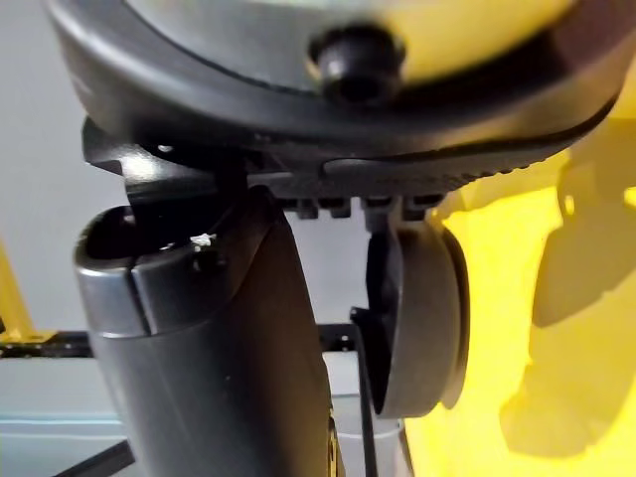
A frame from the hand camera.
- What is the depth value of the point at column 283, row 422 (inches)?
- Looks like 2.7 inches.
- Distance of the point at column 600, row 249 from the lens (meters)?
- The depth is 0.094 meters.
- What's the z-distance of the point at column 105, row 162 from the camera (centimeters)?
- About 6.2 centimeters.
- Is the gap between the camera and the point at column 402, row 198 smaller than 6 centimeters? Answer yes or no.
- No.
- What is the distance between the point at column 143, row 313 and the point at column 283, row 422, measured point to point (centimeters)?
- approx 4.1 centimeters
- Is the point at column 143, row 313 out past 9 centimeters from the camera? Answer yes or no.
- No.
